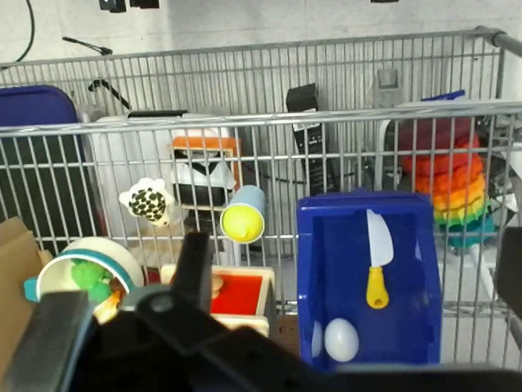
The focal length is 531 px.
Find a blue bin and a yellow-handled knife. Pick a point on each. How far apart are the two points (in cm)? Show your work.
Blue bin: at (406, 327), depth ≈ 61.2 cm
Yellow-handled knife: at (380, 247), depth ≈ 62.1 cm
Difference across the image ≈ 9.5 cm
Depth difference = 62.1 - 61.2 = 0.9 cm
Distance = √(difference across the image² + depth difference²) = √(9.5² + 0.9²) = 9.5 cm
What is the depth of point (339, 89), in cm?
123.7
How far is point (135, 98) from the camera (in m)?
1.327
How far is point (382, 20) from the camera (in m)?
1.202
